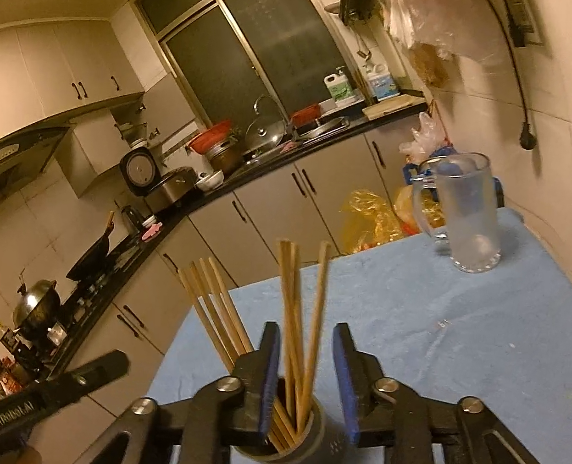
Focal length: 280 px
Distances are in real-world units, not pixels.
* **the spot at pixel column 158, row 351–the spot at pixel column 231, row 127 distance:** 138 cm
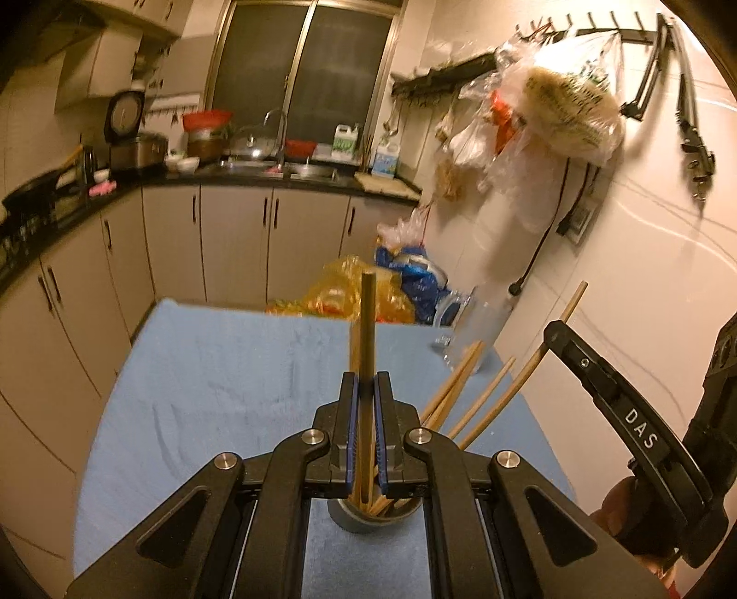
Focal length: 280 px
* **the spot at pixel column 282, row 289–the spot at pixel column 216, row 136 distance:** 98 cm
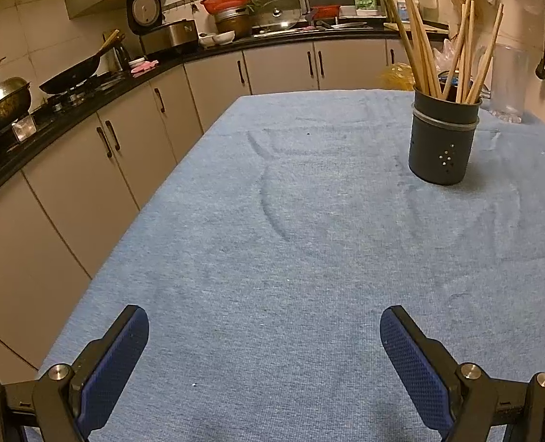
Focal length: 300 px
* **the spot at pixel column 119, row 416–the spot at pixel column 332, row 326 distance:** 16 cm
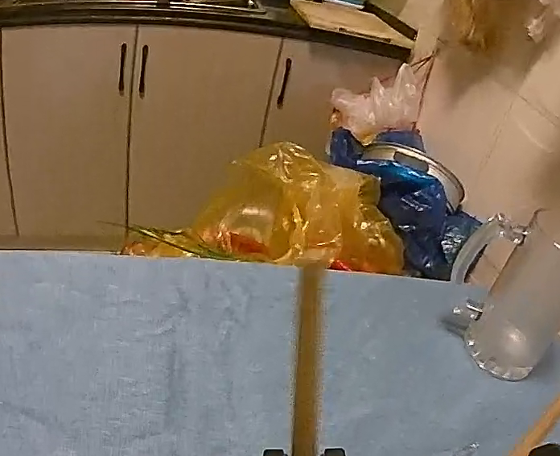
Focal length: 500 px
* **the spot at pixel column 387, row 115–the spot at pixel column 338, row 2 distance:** 65 cm
